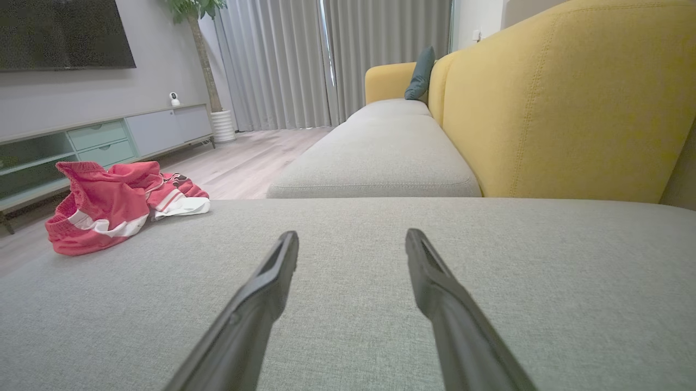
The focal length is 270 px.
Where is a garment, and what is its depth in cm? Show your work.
Position in the image: (102, 213)
Opposite edges: (56, 208), (209, 208)
Span in pixels = 209 − 56 = 153 px
True span ≈ 24.6 cm
Distance = focal length × true span / span in pixels = 270 × 24.6 / 153 = 43.4 cm
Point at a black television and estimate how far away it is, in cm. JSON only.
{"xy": [61, 34], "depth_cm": 179.4}
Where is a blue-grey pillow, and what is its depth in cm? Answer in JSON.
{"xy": [419, 84], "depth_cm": 220.7}
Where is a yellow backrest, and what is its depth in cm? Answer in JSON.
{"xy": [564, 102], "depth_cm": 45.1}
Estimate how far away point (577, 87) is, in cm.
43.7
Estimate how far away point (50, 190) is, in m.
1.63
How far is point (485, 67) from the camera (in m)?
0.69
